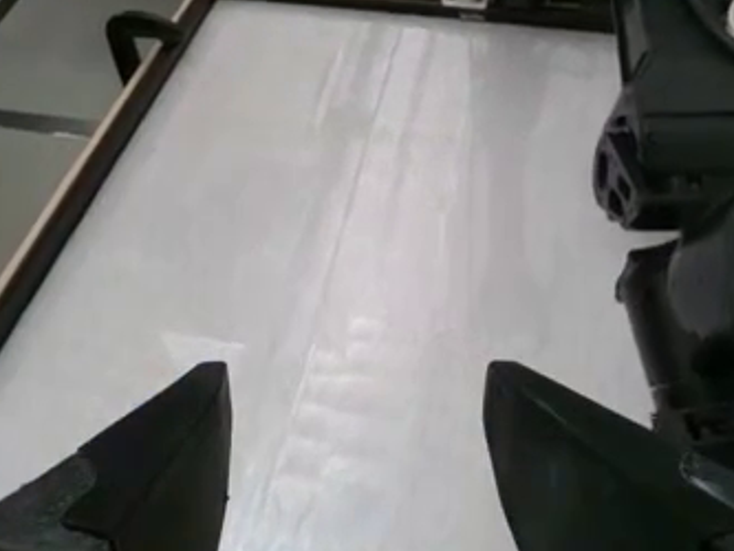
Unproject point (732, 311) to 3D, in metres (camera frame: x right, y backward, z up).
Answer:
(0.126, -0.262, -0.013)

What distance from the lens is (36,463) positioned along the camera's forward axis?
1.673ft

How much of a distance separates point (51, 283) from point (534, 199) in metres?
0.448

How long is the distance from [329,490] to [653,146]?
31.8cm

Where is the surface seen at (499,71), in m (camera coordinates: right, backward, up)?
(0.143, -0.803, 0.225)

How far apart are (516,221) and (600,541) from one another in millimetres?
604

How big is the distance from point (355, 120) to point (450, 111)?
0.327 feet

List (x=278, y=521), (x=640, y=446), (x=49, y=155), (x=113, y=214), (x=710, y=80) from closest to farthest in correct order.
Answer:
(x=640, y=446)
(x=710, y=80)
(x=278, y=521)
(x=113, y=214)
(x=49, y=155)

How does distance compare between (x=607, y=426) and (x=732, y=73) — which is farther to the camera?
(x=732, y=73)

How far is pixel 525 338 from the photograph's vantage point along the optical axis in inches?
23.26

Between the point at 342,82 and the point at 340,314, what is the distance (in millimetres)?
309

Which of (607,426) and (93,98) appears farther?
(93,98)

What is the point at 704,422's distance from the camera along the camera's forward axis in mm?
290

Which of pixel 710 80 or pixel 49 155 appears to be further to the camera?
pixel 49 155

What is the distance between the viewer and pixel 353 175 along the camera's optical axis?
0.700 m

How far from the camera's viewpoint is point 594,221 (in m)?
0.666

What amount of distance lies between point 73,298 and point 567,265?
1.412 feet

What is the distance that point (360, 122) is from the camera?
0.749 metres

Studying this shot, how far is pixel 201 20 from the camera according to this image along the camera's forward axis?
833 mm

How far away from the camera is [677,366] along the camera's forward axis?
30.8 centimetres

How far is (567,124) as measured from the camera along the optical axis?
0.747 meters

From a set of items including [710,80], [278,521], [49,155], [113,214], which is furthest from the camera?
[49,155]

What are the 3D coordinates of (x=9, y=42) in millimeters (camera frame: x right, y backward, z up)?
(-1083, -2050, 707)
